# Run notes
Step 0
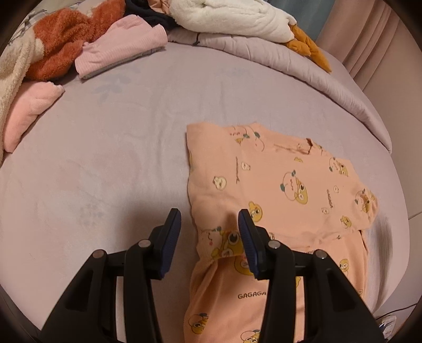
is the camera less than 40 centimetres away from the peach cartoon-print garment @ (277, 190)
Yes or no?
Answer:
yes
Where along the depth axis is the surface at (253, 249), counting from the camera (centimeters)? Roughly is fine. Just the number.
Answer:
7
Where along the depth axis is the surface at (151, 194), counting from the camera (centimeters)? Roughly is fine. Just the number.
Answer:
16
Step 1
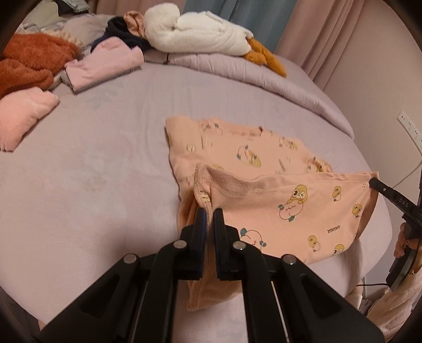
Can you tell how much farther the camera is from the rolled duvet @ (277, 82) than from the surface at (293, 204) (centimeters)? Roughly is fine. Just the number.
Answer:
37
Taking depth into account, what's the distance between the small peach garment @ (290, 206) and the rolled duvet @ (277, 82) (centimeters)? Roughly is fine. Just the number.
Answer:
57
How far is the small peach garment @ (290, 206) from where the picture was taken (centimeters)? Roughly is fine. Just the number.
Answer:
16
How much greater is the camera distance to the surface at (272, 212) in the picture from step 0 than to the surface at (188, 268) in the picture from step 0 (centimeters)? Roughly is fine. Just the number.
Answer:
4
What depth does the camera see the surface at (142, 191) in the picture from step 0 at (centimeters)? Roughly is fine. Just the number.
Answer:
16
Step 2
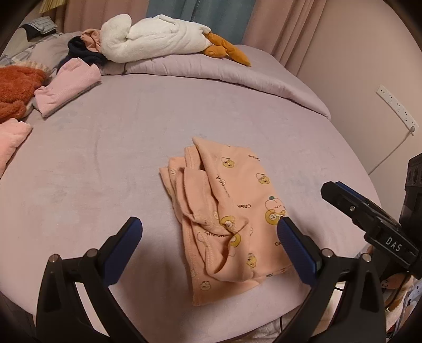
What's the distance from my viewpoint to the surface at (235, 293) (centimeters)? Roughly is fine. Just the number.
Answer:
15
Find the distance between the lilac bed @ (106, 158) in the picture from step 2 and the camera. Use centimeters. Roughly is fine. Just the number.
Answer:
24
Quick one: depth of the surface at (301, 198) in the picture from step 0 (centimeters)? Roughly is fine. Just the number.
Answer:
19
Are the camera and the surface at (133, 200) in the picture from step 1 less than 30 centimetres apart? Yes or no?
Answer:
yes
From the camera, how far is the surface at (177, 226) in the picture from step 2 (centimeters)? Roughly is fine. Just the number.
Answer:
21
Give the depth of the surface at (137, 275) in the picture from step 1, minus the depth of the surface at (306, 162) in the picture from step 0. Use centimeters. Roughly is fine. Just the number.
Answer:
-16
